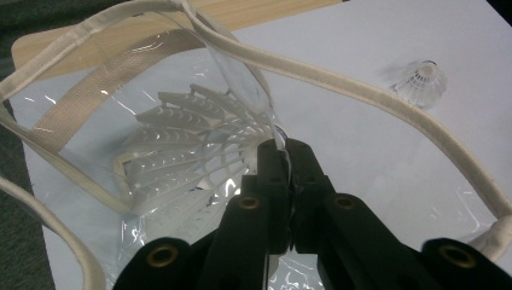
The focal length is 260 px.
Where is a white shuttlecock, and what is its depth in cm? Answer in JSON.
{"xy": [420, 87], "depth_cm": 40.6}
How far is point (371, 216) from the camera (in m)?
0.066
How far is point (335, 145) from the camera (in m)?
0.350
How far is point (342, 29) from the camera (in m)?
0.428
